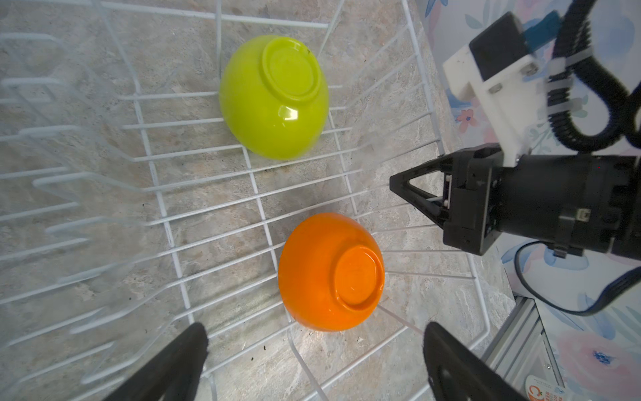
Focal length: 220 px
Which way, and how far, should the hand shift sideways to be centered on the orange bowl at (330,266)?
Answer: right by 0.5 in
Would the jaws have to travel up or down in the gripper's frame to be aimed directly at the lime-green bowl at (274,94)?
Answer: up
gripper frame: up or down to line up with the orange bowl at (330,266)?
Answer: down
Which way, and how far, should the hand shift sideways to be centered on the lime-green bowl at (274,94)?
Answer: left by 1.1 in
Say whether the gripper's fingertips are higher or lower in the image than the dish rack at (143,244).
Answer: lower
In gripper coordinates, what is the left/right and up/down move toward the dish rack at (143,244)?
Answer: left by 6.1 in and down by 1.3 in
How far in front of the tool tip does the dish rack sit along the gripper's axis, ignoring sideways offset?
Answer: 4.3 in
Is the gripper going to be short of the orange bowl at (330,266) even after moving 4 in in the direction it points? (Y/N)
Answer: N
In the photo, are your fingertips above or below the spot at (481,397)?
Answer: above
